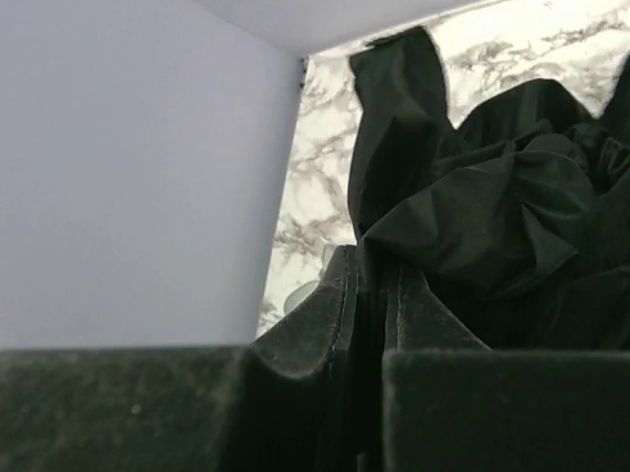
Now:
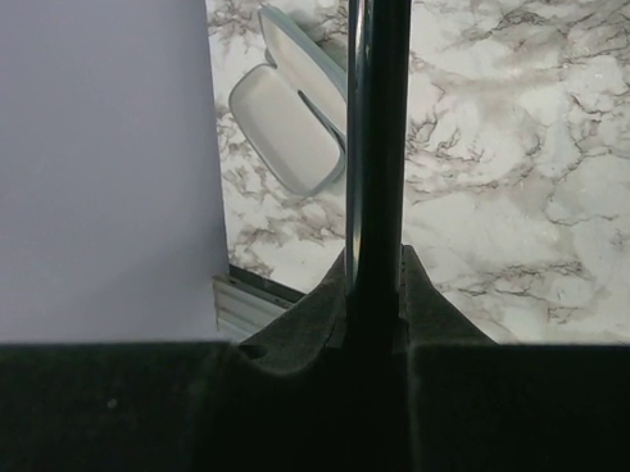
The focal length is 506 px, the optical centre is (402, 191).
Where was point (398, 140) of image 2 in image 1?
moved
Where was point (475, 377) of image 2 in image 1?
on the gripper
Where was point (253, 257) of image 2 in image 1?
hidden
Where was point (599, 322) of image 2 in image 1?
out of view
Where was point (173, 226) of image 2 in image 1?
hidden
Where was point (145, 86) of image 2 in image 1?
[214, 278]
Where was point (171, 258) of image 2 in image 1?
hidden
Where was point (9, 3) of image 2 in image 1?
[146, 208]
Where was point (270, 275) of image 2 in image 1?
hidden
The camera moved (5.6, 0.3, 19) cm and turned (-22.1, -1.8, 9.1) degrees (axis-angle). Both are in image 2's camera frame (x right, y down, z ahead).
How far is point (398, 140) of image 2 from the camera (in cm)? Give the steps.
In image 1: it moved, so can't triangulate
Depth by eye ~ 9.3 cm
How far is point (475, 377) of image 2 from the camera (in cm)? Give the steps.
In image 1: it moves with the camera, so can't triangulate
Depth by eye ~ 3.3 cm
